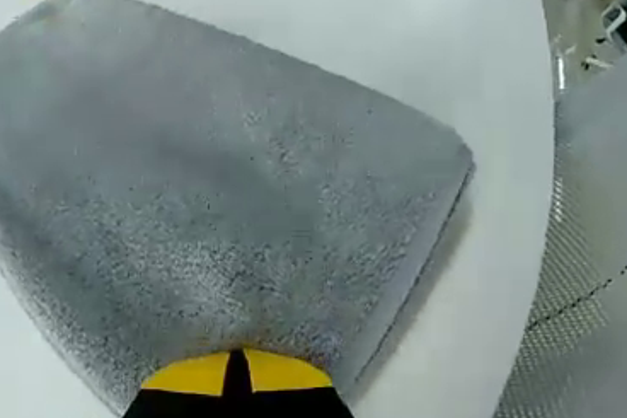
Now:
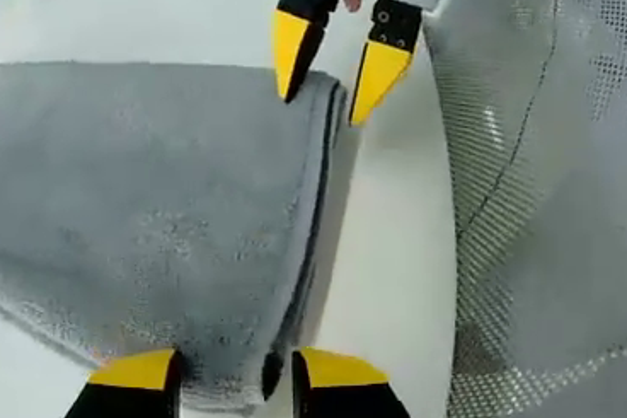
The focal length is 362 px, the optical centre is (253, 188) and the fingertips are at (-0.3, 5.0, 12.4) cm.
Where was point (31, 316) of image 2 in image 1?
[36, 310]
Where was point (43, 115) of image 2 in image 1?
[127, 64]
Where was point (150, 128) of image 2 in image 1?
[246, 124]
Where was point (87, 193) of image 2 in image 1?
[150, 174]
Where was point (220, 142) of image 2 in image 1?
[325, 169]
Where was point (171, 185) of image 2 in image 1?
[253, 197]
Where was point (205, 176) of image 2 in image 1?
[297, 201]
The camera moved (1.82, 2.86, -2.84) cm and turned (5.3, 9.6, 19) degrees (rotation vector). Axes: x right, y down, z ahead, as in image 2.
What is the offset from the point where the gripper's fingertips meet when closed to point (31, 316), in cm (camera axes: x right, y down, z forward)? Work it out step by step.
Same point in image 1: (36, 310)
Lens distortion: large, but it has little effect on this depth
With the camera's turn undone = (36, 310) rotated by (-5.3, -9.6, -19) degrees = (1, 453)
Parallax in y = 453 - 316 = 137 px
Pixels from centre = 453 - 188 = 265 px
Depth = (focal length × move down - pixels from centre × move ahead) / parallax = (362 × 2.86 - 265 × (-2.84)) / 137 = (1035.32 - (-752.6)) / 137 = 1787.92 / 137 = 13.1 cm
Right of the camera ≈ -9.8 cm
Down from the camera ≈ 5.7 cm
Offset = (right, down, depth) - fingertips = (-9.8, 5.7, 13.1) - (-0.3, 5.0, 12.4) = (-9.5, 0.7, 0.7) cm
If I closed now, would that point be between the fingertips? no
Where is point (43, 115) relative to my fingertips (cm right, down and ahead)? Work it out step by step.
Same point in image 1: (127, 64)
Lens distortion: too large to triangulate
Estimated depth ≈ 22.1 cm
Right of the camera ≈ -14.8 cm
Down from the camera ≈ -5.2 cm
Offset = (right, down, depth) - fingertips = (-14.8, -5.2, 22.1) - (-0.3, 5.0, 12.4) = (-14.5, -10.2, 9.7) cm
If I closed now, would that point be between the fingertips? no
